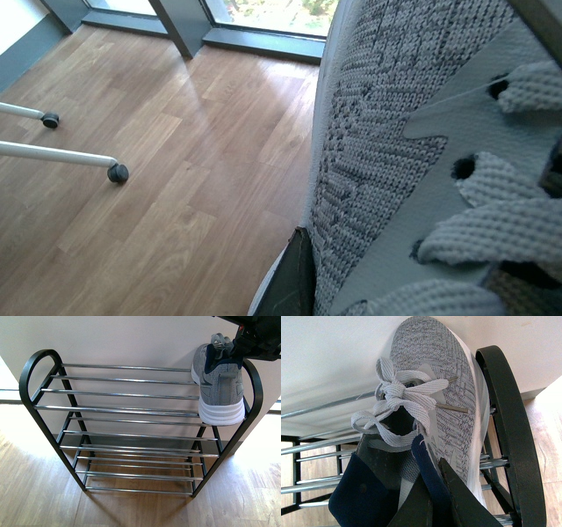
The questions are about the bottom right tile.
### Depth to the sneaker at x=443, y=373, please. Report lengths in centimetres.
14.0 centimetres.

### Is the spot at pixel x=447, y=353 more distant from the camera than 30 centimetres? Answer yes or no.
No.

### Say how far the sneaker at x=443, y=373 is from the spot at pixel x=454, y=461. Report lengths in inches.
2.8 inches.

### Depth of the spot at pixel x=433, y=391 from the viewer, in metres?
0.114 metres.

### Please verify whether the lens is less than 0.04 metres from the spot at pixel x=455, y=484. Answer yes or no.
No.

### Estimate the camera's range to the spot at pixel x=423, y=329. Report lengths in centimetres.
16.8 centimetres.

